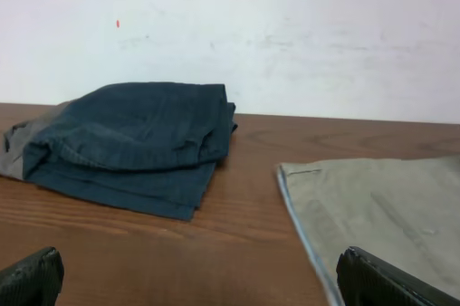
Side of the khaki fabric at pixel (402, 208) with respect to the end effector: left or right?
Right for the khaki fabric at pixel (402, 208).

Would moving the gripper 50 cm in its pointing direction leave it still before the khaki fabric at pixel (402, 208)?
No.

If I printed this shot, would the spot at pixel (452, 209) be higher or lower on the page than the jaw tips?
In the shot, the spot at pixel (452, 209) appears higher than the jaw tips.

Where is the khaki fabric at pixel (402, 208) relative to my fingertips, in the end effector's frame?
Shift 25.2 cm to the right, 14.4 cm down and 23.2 cm forward.

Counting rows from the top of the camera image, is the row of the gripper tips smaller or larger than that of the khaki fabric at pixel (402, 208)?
The row number is larger for the gripper tips.

